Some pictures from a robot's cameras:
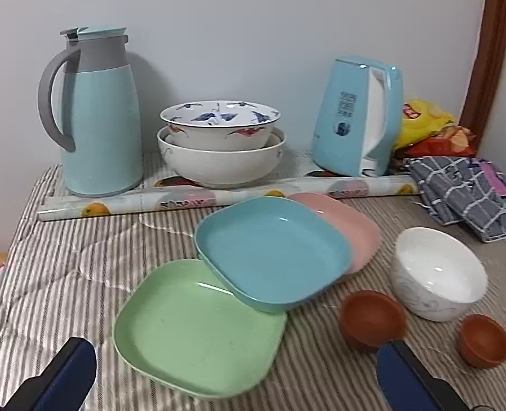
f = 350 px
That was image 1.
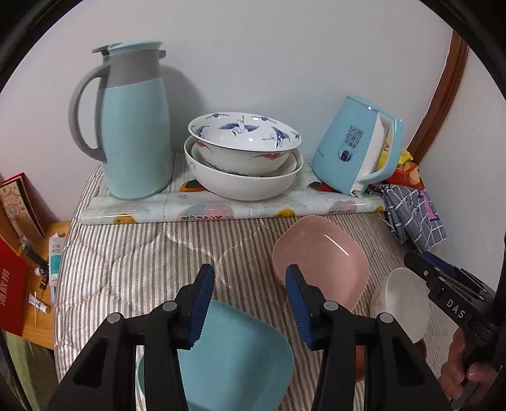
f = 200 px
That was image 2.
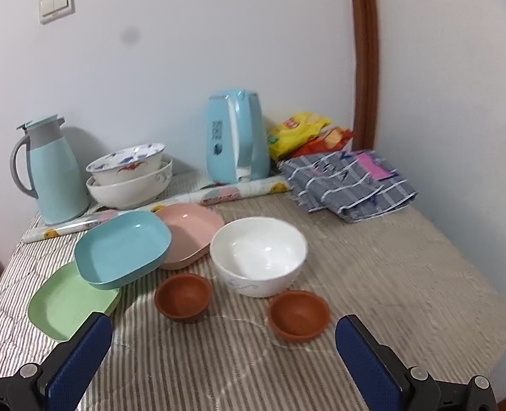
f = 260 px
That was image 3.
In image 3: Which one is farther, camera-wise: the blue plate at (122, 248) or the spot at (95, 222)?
The spot at (95, 222)
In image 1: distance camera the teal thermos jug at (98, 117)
41.4 centimeters
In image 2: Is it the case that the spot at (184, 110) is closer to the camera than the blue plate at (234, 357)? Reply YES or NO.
NO
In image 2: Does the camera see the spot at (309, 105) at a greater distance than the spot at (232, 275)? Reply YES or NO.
YES
